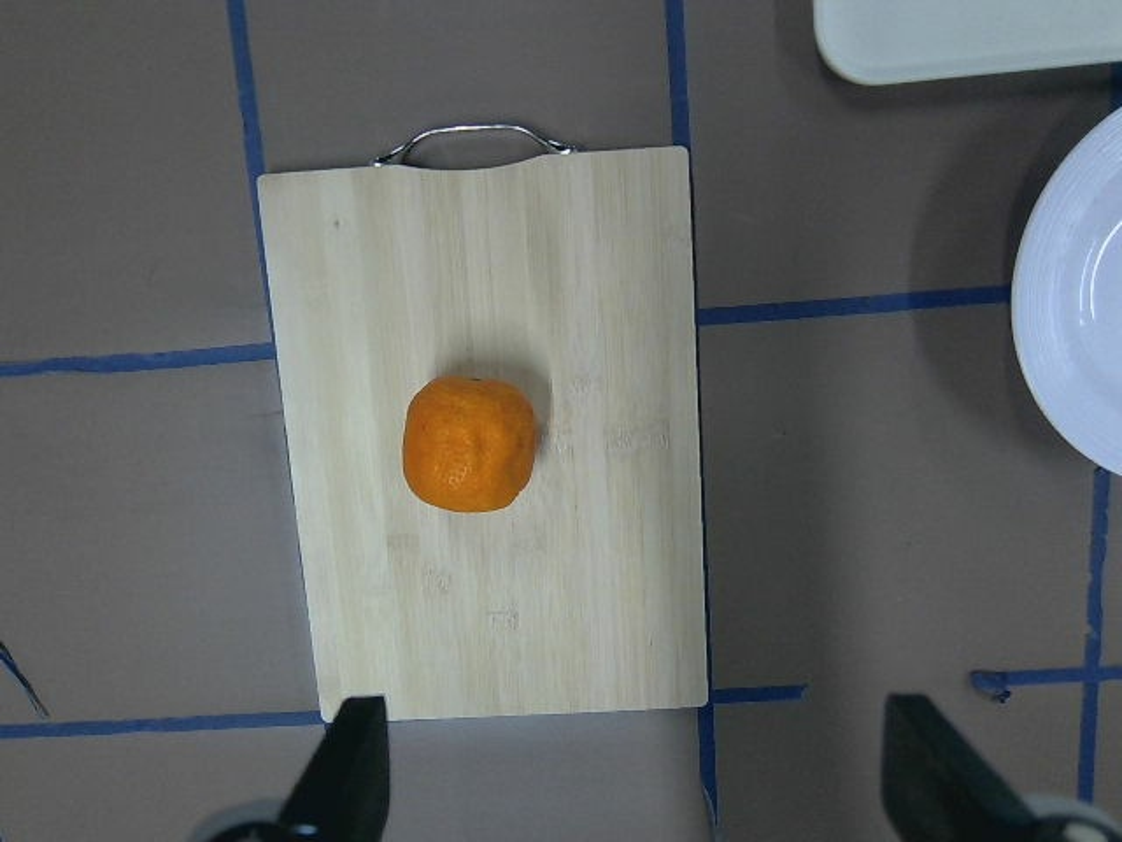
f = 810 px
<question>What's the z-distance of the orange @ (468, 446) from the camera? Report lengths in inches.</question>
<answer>16.1 in, roughly.</answer>
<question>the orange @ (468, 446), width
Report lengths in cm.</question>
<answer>I'd say 7.1 cm.</answer>
